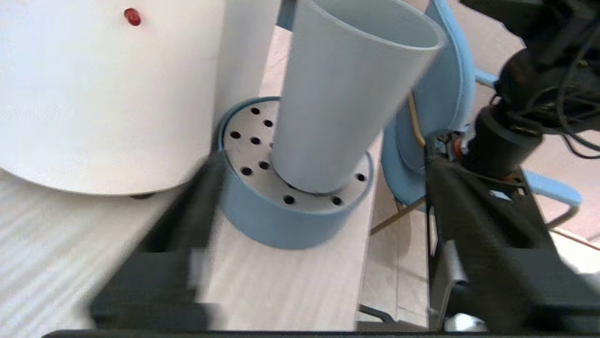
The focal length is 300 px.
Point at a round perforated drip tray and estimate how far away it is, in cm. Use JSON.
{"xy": [286, 217], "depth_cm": 21.2}
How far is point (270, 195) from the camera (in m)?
0.21
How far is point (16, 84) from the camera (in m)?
0.15
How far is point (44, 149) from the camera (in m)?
0.18
